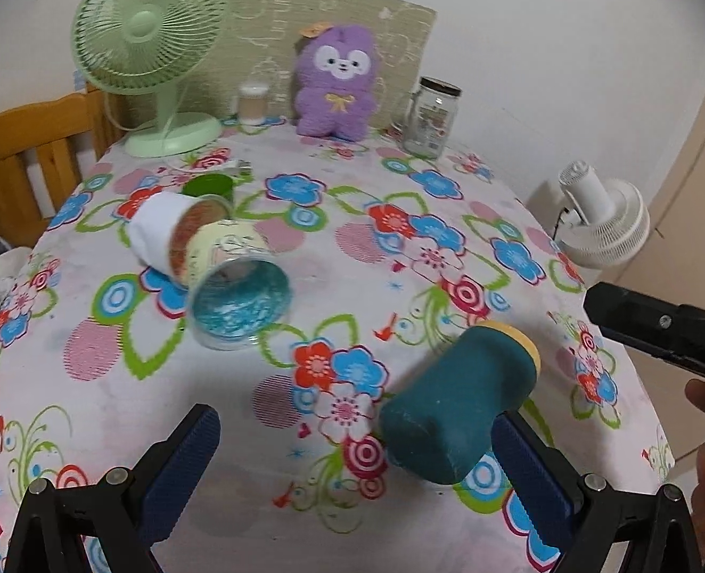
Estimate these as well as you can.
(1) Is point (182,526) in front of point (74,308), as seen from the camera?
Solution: yes
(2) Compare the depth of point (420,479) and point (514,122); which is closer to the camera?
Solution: It looks like point (420,479) is nearer.
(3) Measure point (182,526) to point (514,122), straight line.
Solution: That's roughly 0.891 m.
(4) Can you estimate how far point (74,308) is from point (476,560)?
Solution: It comes to 0.362 m.
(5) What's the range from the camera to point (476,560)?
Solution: It's roughly 0.140 m from the lens.
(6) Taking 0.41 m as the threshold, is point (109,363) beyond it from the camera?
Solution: no
